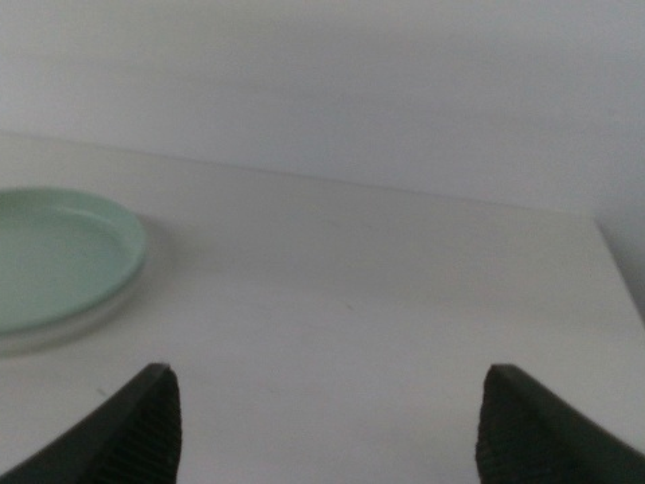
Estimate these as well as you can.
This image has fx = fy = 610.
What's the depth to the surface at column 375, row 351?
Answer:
41.5 centimeters.
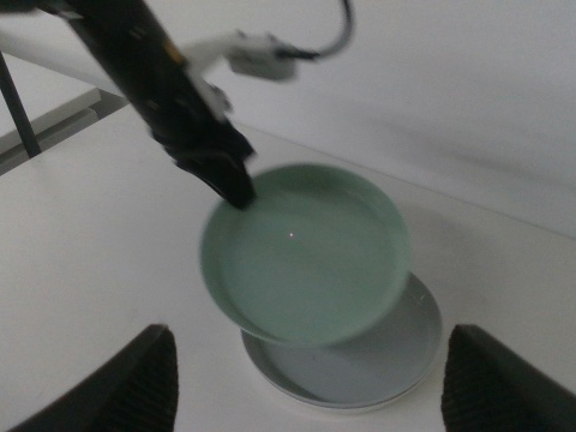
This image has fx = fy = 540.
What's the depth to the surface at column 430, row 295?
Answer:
52.5 centimeters.
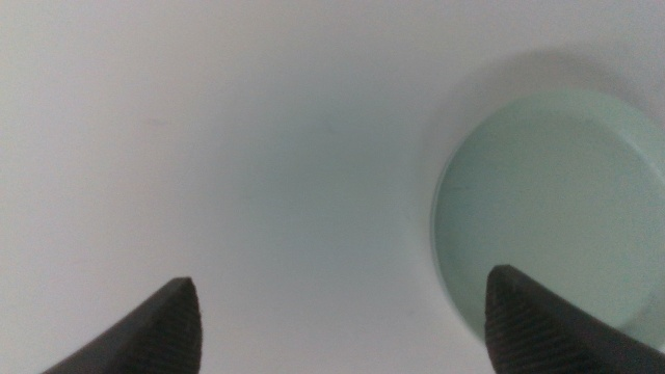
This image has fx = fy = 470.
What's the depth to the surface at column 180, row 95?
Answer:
30.9 centimeters.
